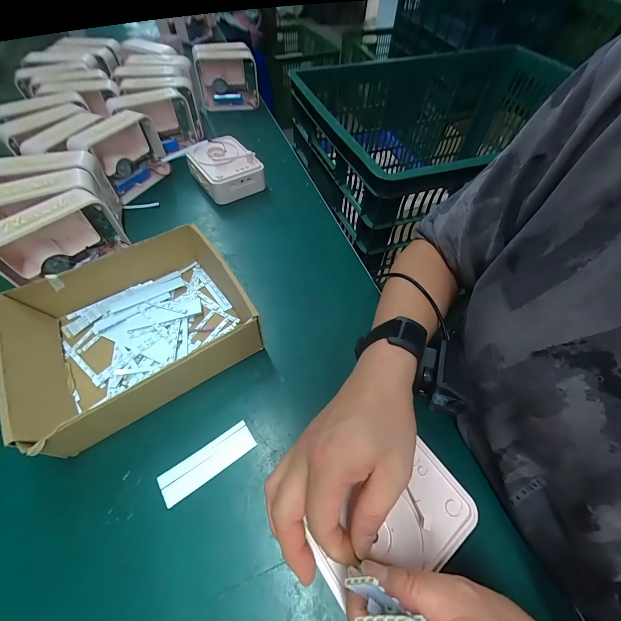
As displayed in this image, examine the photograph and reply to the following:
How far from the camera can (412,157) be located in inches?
36.32

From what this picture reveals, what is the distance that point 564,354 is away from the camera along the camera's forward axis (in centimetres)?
19.5

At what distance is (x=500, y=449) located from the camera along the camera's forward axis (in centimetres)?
25.0

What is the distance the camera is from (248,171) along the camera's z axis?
0.479 meters

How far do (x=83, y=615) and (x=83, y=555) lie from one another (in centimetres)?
3.7

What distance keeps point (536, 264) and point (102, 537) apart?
41.4cm

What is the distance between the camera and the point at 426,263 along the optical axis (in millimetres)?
316

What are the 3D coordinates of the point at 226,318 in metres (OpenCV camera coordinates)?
(-0.105, 0.010, 0.363)

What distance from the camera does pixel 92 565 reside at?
0.234 metres

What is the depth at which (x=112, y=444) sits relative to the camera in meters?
0.281

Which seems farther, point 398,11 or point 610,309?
point 398,11

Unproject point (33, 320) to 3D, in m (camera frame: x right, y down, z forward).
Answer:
(-0.302, 0.011, 0.316)

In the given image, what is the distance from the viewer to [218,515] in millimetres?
255

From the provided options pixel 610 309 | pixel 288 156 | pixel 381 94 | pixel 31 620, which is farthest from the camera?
pixel 381 94

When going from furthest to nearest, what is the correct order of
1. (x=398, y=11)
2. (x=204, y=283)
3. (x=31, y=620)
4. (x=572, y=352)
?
(x=398, y=11) > (x=204, y=283) > (x=31, y=620) > (x=572, y=352)

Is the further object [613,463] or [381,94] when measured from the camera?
[381,94]

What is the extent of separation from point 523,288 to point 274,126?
0.612 metres

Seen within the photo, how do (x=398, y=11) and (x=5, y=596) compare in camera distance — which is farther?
(x=398, y=11)

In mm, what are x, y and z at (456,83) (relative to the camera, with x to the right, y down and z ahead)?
(389, -607, 772)

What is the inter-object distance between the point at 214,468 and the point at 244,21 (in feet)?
8.111

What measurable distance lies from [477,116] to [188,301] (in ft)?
3.317

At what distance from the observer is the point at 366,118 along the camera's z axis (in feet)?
2.569

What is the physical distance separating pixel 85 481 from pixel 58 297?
0.671 feet
